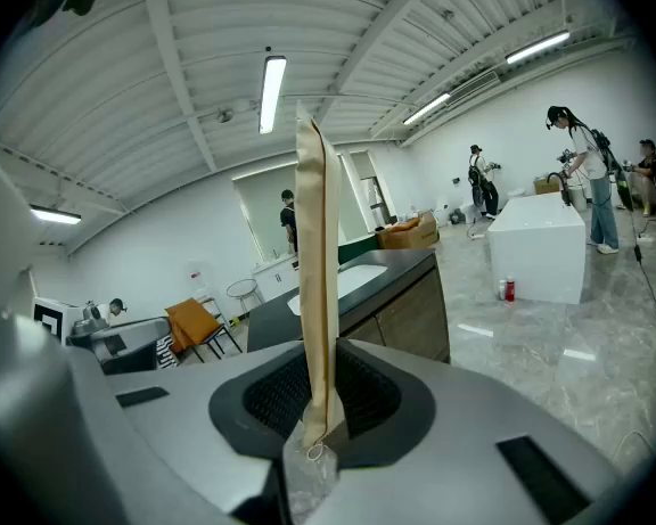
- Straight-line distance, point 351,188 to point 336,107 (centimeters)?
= 188
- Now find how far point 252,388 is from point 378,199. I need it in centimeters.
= 501
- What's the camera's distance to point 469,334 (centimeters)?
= 100
